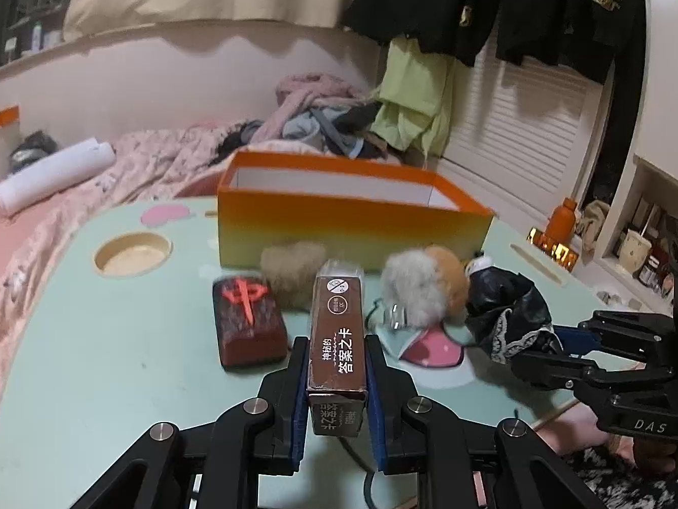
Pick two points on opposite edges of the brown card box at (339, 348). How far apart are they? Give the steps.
Real size ≈ 1.8 cm
Endpoints: (309, 349), (364, 348)
Apparent size = √((364 - 309)² + (349 - 348)²) = 55 px
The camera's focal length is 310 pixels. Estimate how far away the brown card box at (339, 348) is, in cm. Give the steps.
Distance from the camera = focal length · real size / apparent size = 310 · 1.8 / 55 = 10.1 cm
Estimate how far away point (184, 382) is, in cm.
15.7
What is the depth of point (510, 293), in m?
0.182
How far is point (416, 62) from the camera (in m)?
0.864
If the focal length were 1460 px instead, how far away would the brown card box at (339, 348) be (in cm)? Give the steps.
Distance from the camera = focal length · real size / apparent size = 1460 · 1.8 / 55 = 47.8 cm
